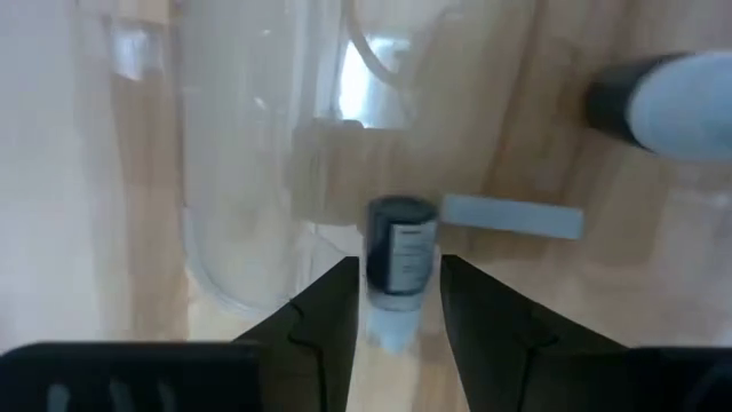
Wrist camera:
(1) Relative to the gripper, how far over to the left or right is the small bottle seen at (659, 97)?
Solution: right: 1.9 inches
